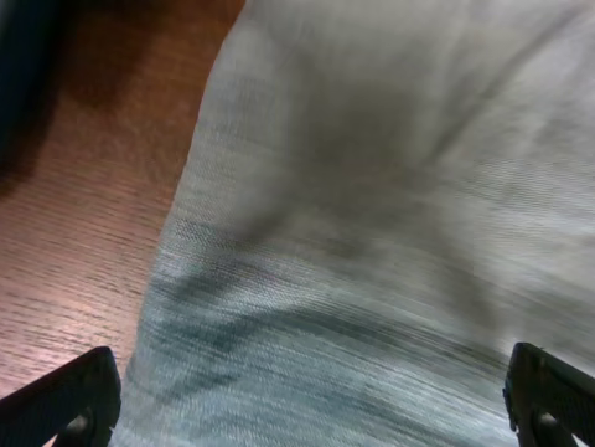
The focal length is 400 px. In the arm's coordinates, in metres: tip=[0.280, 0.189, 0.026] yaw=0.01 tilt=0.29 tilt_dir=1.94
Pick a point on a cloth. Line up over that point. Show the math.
Cloth: pixel (315, 416)
Where the gripper would land: (315, 353)
Gap right in the image ≈ 0.000 m
Gap up in the image ≈ -0.016 m
Image right, in the arm's axes = (cos(yaw), sin(yaw)) = (cos(0.01), sin(0.01)) = (1.000, 0.010)
Image up, in the arm's axes = (-sin(yaw), cos(yaw)) = (-0.010, 1.000)
Move = gap right * image right + gap up * image up = 0.000 * (1.000, 0.010) + (-0.016) * (-0.010, 1.000) = (0.000, -0.016) m
Goal = tip + move = (0.280, 0.189) + (0.000, -0.016) = (0.280, 0.173) m
Distance to move = sqrt(0.000^2 + (-0.016)^2) = 0.016 m
Lined up before moving (within 0.02 m)? 0.016 < 0.02, so yes
